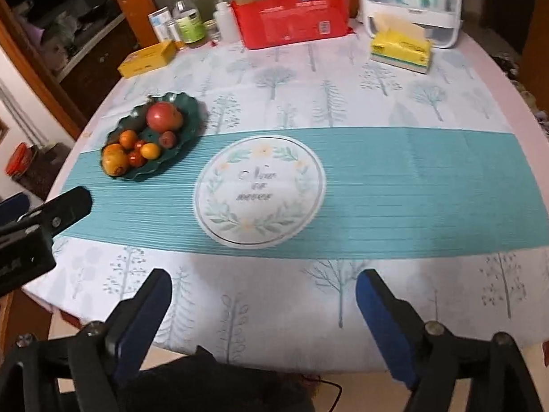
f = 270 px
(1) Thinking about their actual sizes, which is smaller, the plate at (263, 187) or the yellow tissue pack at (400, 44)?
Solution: yellow tissue pack
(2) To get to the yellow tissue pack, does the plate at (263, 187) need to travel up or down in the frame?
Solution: up
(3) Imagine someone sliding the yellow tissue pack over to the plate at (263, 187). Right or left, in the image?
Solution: left
